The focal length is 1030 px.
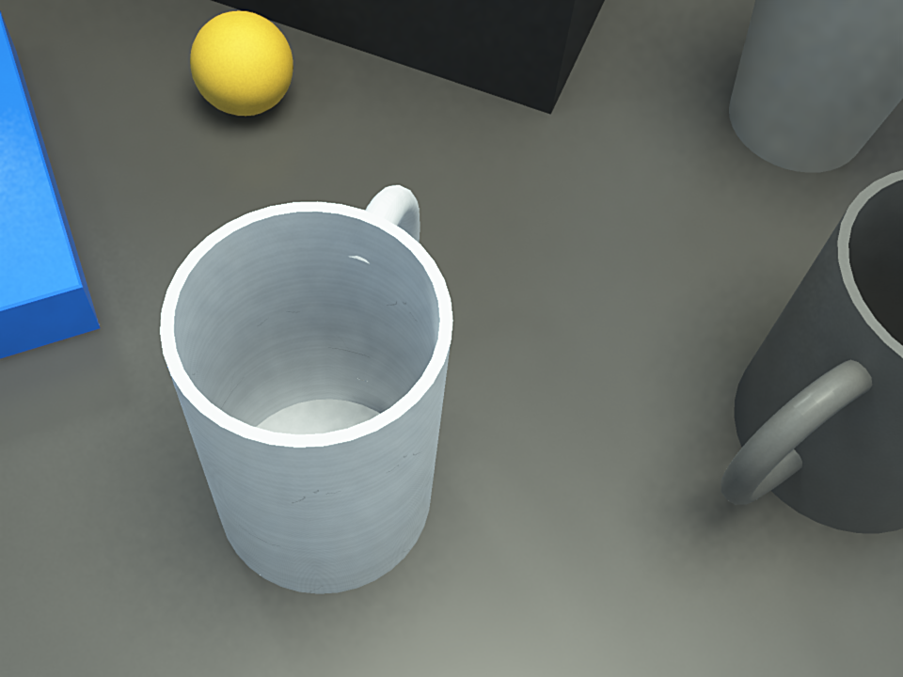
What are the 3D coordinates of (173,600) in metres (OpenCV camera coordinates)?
(-0.085, 0.080, 0.313)

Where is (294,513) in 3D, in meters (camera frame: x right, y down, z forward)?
(-0.040, 0.045, 0.261)

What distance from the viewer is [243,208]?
39.2 cm

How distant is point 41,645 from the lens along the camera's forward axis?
0.304 metres

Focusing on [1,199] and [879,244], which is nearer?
[879,244]

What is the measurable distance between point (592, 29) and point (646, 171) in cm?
8.3

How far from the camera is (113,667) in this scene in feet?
0.991

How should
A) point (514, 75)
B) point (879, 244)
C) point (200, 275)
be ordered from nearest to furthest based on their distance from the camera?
point (200, 275) < point (879, 244) < point (514, 75)

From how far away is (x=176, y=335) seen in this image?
0.244 meters

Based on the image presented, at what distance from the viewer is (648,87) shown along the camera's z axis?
0.440 meters

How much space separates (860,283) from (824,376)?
0.085 metres

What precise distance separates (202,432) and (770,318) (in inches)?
8.99

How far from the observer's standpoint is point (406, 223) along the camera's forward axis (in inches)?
11.94

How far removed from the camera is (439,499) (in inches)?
13.23

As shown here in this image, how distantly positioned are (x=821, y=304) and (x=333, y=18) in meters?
0.244

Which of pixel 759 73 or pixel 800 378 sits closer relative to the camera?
pixel 800 378

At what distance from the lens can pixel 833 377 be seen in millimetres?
273
